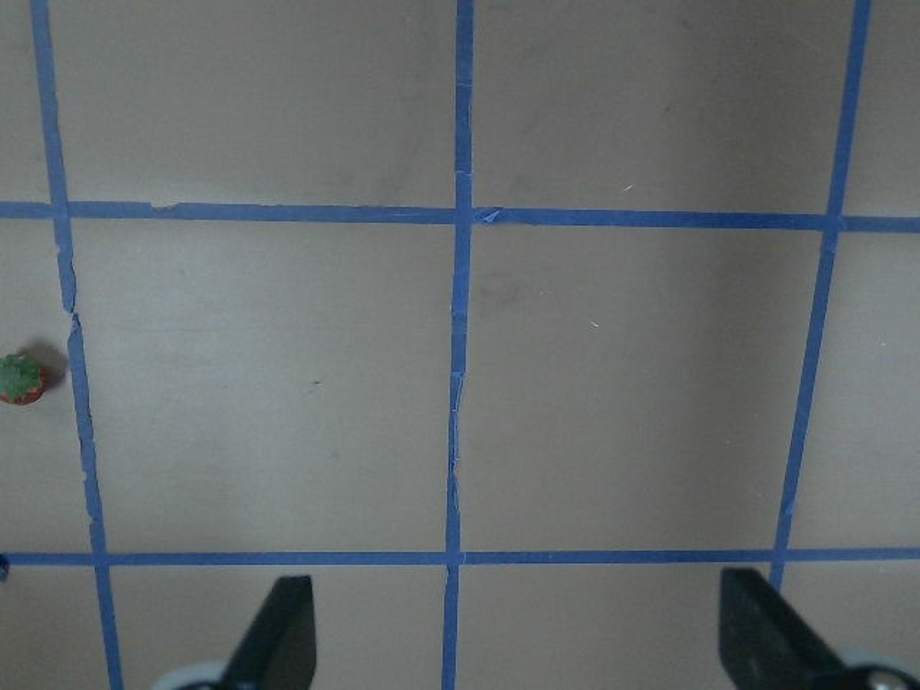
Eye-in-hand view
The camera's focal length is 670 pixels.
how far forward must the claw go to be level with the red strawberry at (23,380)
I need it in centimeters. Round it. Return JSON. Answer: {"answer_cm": 24}
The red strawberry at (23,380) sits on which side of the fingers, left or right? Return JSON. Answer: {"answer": "left"}
